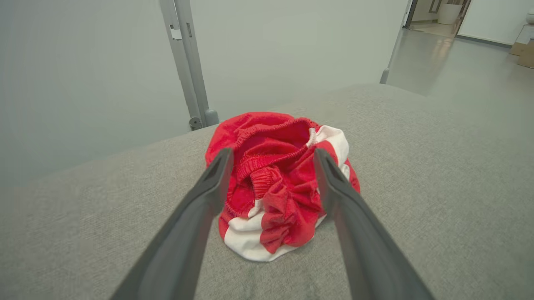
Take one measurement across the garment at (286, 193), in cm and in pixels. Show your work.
Actual size ≈ 14.6 cm
Edge pixels: (271, 112), (296, 247)
Size in pixels = √((296 − 271)² + (247 − 112)²) = 137 px
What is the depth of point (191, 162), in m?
0.294
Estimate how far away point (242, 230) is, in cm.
18.7
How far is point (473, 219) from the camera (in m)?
0.221
